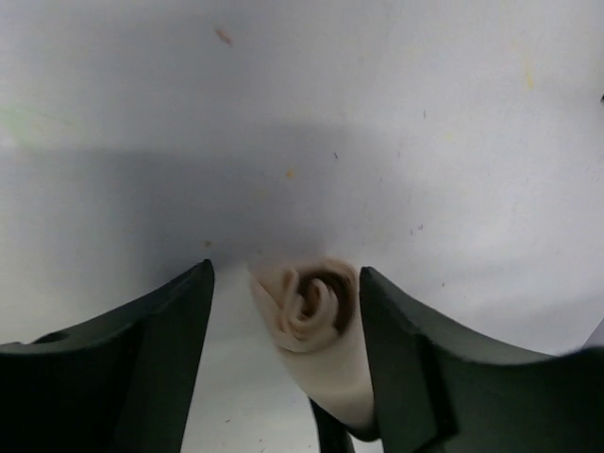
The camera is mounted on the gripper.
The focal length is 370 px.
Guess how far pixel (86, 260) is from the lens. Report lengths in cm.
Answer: Roughly 12.8 centimetres from the viewpoint.
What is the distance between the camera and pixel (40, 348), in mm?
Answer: Somewhere near 65 millimetres.
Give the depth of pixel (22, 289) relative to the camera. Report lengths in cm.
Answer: Somewhere near 12.2 centimetres.
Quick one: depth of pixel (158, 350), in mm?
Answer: Maybe 92 millimetres.
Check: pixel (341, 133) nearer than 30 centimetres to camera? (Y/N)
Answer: Y
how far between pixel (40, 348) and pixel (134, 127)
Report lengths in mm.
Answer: That's roughly 73 millimetres.
